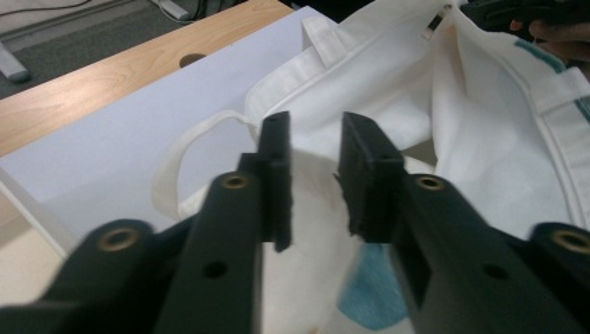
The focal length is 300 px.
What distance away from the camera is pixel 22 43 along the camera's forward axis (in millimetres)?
1228

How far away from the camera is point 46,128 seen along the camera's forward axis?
1.093 ft

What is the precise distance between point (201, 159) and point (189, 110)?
0.07m

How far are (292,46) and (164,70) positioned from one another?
0.639 ft

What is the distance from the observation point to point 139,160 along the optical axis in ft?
1.02

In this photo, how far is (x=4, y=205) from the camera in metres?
0.25

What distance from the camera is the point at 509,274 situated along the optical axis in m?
0.05

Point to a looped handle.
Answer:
[181,156]

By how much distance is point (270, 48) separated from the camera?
463 mm

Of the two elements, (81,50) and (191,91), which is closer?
(191,91)

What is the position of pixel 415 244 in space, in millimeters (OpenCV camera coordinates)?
(30, 19, 75)

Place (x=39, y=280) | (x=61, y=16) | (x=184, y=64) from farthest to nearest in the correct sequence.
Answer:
(x=61, y=16) → (x=184, y=64) → (x=39, y=280)

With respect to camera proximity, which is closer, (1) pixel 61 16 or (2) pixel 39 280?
(2) pixel 39 280

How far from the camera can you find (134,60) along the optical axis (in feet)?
1.39

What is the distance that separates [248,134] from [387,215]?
0.950ft

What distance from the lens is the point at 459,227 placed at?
0.06 m

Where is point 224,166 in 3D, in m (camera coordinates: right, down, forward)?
(-0.076, -0.001, 0.327)

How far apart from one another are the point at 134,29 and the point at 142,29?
36 millimetres
